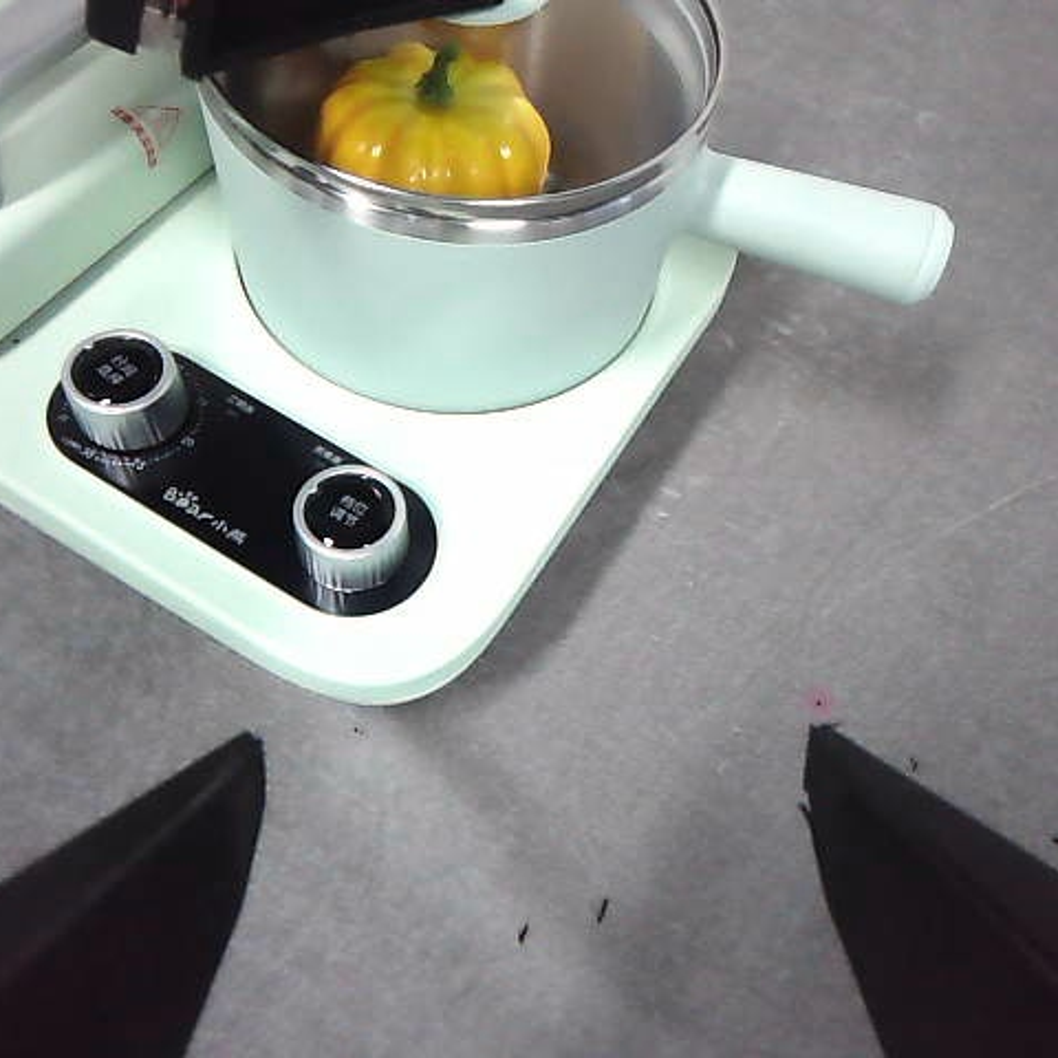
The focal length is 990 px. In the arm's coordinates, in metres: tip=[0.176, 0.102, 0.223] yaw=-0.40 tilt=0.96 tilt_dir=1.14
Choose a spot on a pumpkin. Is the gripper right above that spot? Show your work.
Pumpkin: pixel (437, 124)
Going straight down, the gripper lands at: (491, 1013)
Offset right in the picture ≈ -0.031 m
Offset up in the picture ≈ 0.250 m
Picture right, in the arm's axes = (cos(yaw), sin(yaw)) = (cos(-0.40), sin(-0.40)) = (0.921, -0.389)
Picture up, in the arm's axes = (-sin(yaw), cos(yaw)) = (0.389, 0.921)
Move = offset right × picture right + offset up × picture up = -0.031 × (0.921, -0.389) + 0.250 × (0.389, 0.921) = (0.069, 0.242) m
New position = tip + move = (0.176, 0.102) + (0.069, 0.242) = (0.245, 0.344) m
Distance to move = √(0.069² + 0.242²) = 0.252 m
Lined up (within 0.02 m)? 0.252 ≥ 0.02, so no
